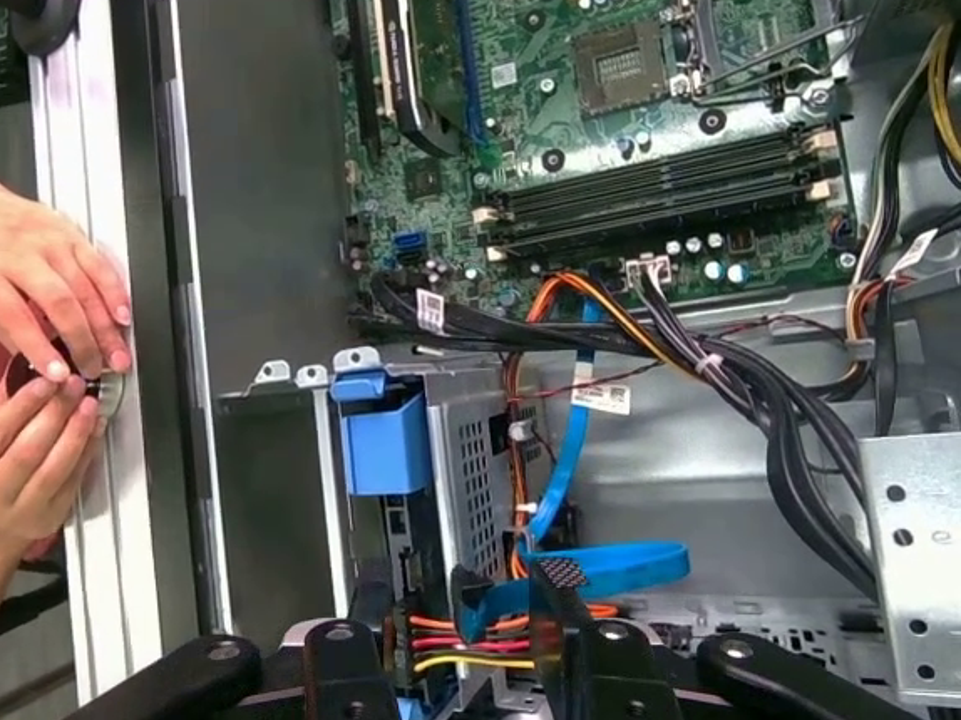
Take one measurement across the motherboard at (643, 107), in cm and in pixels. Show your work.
Actual span ≈ 24.7 cm
Opposite edges: (345, 123), (838, 97)
Apparent span = √((838 - 345)² + (123 - 97)²) = 494 px
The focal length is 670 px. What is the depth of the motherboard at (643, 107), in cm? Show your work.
Depth = focal length × actual span / apparent span = 670 × 24.7 / 494 = 33.5 cm
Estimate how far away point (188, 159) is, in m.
0.240
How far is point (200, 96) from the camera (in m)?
0.253
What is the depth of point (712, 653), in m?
0.103
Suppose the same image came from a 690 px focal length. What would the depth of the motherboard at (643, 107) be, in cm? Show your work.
Depth = focal length × actual span / apparent span = 690 × 24.7 / 494 = 34.5 cm
